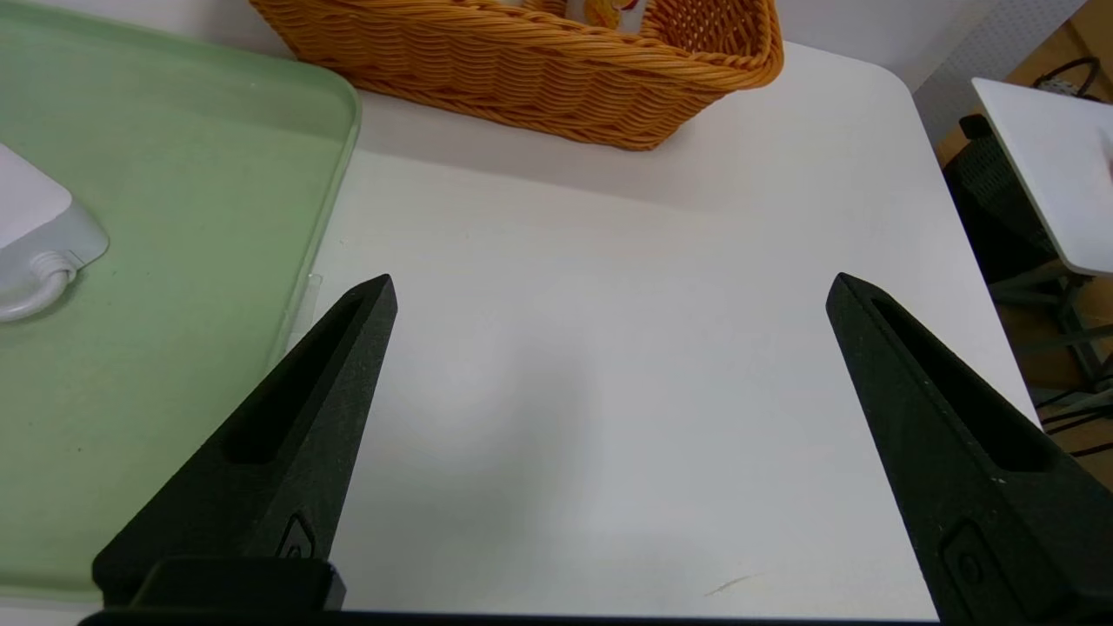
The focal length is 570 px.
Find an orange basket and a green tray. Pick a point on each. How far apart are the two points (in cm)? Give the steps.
Orange basket: at (496, 62), depth ≈ 28.9 cm
Green tray: at (191, 133), depth ≈ 28.7 cm
Offset across the image ≈ 16.0 cm
Depth offset = 28.9 − 28.7 = 0.2 cm
Total distance = √(offset across the image² + depth offset²) = √(16.0² + 0.2²) = 16.0 cm
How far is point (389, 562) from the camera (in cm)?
21.2
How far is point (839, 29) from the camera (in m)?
0.45
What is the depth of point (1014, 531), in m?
0.07
